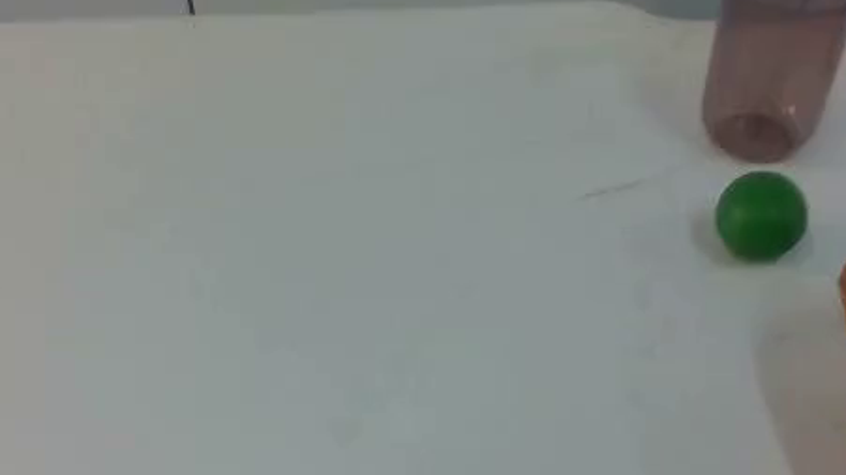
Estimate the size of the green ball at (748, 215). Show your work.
Real size: about 4.4 cm
Edge pixels: (715, 215), (805, 215)
Apparent size = 805 - 715 = 90 px
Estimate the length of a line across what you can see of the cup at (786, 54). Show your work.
Real size: about 6.6 cm
Edge pixels: (716, 30), (833, 71)
Apparent size = sqrt((833 - 716)^2 + (71 - 30)^2) = 124 px
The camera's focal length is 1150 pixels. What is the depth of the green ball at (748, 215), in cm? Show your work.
Depth = focal length * real size / apparent size = 1150 * 4.4 / 90 = 56.2 cm
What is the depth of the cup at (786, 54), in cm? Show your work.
Depth = focal length * real size / apparent size = 1150 * 6.6 / 124 = 61.2 cm
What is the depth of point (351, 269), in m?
0.606
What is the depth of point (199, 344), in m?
0.569
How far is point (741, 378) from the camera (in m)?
0.548
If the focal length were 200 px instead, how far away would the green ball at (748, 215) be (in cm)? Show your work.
Depth = focal length * real size / apparent size = 200 * 4.4 / 90 = 9.8 cm
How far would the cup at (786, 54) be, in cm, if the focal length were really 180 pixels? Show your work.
Depth = focal length * real size / apparent size = 180 * 6.6 / 124 = 9.6 cm
